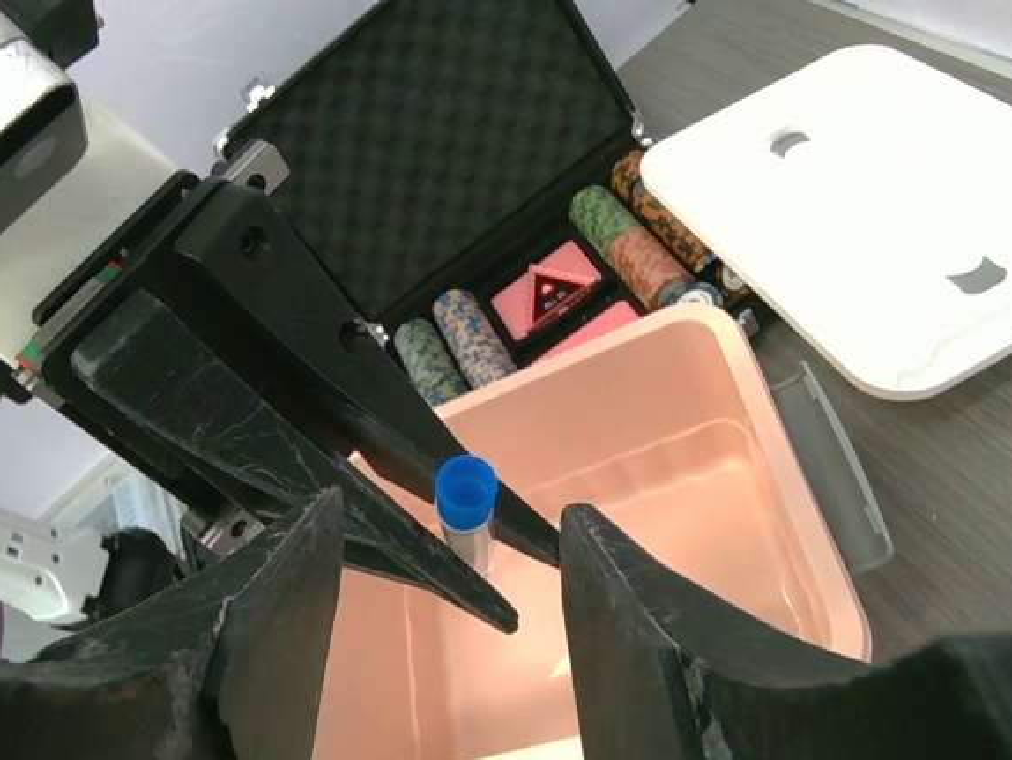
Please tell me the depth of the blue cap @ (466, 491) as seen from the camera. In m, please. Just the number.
0.159

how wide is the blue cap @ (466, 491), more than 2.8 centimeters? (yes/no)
no

